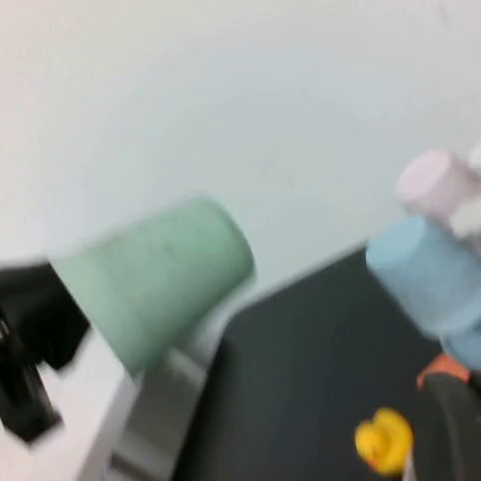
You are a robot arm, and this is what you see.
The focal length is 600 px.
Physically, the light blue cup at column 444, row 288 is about 8 cm in length.
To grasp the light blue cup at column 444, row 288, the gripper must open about 5 cm.
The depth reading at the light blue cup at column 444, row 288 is 38 cm.
